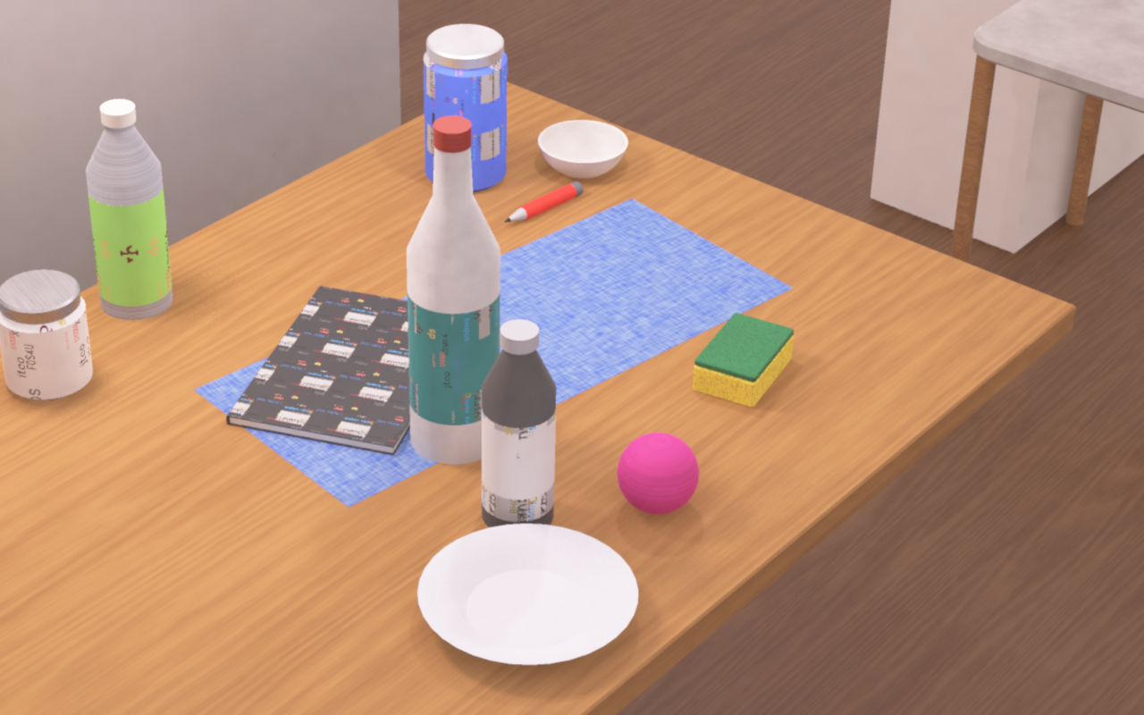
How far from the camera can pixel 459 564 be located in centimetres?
179.8

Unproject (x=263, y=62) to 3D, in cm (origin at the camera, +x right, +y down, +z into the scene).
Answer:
(-33.0, -31.6, 245.7)

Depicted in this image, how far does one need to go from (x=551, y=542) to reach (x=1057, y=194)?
6.480ft

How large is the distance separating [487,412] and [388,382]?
235mm

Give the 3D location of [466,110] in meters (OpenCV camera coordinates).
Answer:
(-0.103, -0.243, 2.258)

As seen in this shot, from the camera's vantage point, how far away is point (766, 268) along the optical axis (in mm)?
2206

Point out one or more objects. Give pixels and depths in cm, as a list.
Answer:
- bottle [451,306]: 184.3 cm
- sponge [743,359]: 201.3 cm

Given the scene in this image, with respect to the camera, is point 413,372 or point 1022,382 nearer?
point 413,372

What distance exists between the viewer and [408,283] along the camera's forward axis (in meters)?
1.86

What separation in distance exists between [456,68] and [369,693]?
761 millimetres

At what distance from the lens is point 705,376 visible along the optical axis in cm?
201.4

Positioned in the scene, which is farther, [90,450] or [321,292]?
[321,292]

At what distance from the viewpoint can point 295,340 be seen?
81.38 inches

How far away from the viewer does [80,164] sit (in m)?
2.30

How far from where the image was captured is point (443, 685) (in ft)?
5.58

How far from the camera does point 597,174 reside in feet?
7.65

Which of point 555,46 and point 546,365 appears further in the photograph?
point 555,46

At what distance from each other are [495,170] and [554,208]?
0.242 feet
